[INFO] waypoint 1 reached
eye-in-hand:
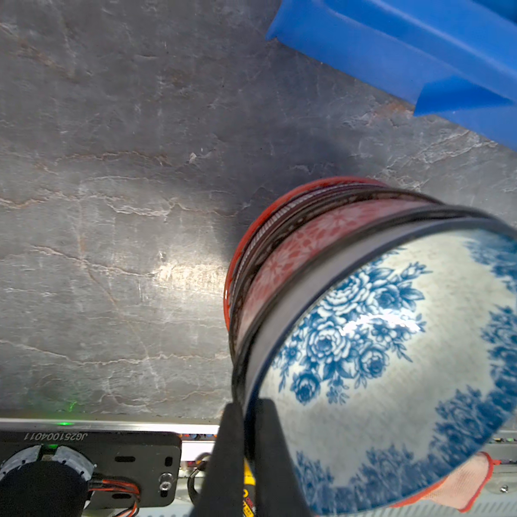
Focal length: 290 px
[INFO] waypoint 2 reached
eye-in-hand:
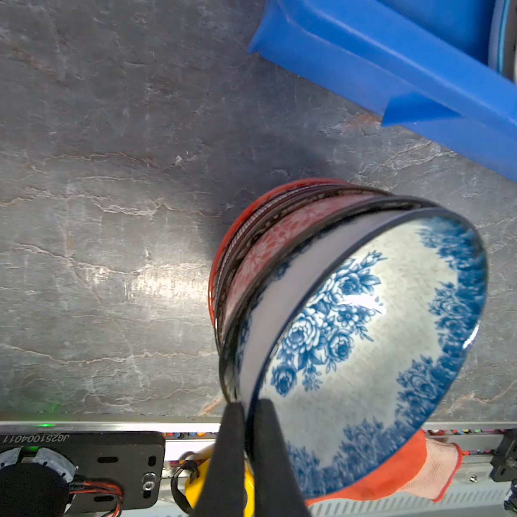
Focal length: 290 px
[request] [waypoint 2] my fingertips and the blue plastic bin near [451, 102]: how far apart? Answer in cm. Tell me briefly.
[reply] Distance is 14.0 centimetres.
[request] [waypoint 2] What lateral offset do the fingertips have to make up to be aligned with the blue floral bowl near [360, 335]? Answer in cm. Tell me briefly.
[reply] I'd say 6.6 centimetres to the right.
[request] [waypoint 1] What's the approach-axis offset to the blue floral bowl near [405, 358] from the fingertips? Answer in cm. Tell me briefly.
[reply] I'd say 4.4 centimetres.
